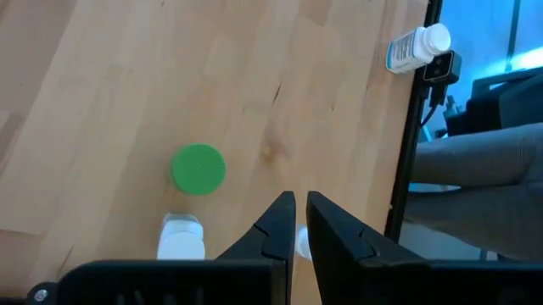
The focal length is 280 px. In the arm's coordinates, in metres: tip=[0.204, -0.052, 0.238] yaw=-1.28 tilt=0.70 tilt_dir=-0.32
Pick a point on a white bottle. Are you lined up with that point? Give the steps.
White bottle: at (181, 237)
Spot straight below the gripper: (194, 210)
Gap right in the image ≈ -0.023 m
Gap up in the image ≈ -0.024 m
Image right, in the arm's axes = (cos(yaw), sin(yaw)) = (cos(-1.28), sin(-1.28)) = (0.287, -0.958)
Image up, in the arm's axes = (-sin(yaw), cos(yaw)) = (0.958, 0.287)
Move = gap right × image right + gap up × image up = -0.023 × (0.287, -0.958) + (-0.024) × (0.958, 0.287) = (-0.030, 0.015) m
Target = tip + move = (0.204, -0.052) + (-0.030, 0.015) = (0.174, -0.037) m
Distance to move = √((-0.030)² + 0.015²) = 0.034 m
Lined up (within 0.02 m)? 0.034 ≥ 0.02, so no
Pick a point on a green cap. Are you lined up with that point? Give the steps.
Green cap: at (198, 167)
Spot straight below the gripper: (194, 210)
Gap right in the image ≈ -0.015 m
Gap up in the image ≈ 0.035 m
Image right, in the arm's axes = (cos(yaw), sin(yaw)) = (cos(-1.28), sin(-1.28)) = (0.287, -0.958)
Image up, in the arm's axes = (-sin(yaw), cos(yaw)) = (0.958, 0.287)
Move = gap right × image right + gap up × image up = -0.015 × (0.287, -0.958) + 0.035 × (0.958, 0.287) = (0.029, 0.024) m
Target = tip + move = (0.204, -0.052) + (0.029, 0.024) = (0.233, -0.028) m
Distance to move = √(0.029² + 0.024²) = 0.038 m
Lined up (within 0.02 m)? 0.038 ≥ 0.02, so no
